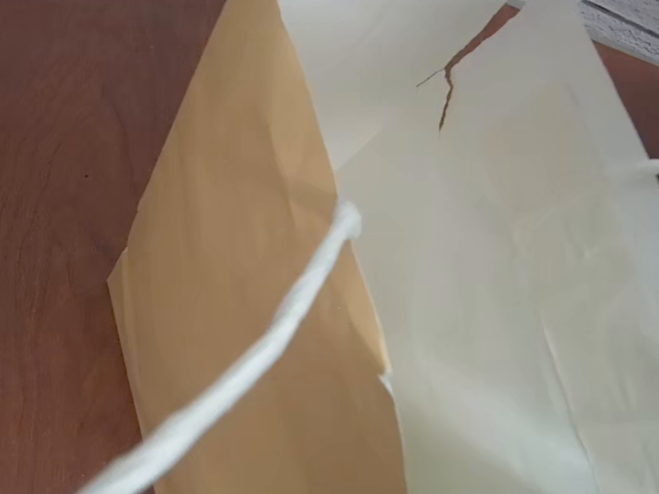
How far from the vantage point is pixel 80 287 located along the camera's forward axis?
1.087 feet

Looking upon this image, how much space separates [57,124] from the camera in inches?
14.00

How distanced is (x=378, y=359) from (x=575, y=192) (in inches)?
4.68

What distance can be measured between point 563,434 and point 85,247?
0.287 meters

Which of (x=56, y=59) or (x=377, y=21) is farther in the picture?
(x=56, y=59)

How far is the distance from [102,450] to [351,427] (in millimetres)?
236

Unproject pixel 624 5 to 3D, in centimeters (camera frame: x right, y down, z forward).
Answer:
(41.3, -31.9, 75.1)

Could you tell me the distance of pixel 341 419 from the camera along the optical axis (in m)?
0.134

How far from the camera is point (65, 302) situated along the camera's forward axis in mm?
324

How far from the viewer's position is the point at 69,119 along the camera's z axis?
1.185ft

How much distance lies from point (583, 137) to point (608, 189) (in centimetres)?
2.0

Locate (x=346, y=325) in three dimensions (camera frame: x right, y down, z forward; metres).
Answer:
(0.004, 0.017, 0.125)

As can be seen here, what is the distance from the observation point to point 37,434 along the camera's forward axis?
11.69 inches

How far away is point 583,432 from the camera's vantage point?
0.209m

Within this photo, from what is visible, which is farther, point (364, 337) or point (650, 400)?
point (650, 400)

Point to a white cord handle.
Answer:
(271, 345)

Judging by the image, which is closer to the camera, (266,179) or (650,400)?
(266,179)

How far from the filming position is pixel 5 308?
30.8 centimetres
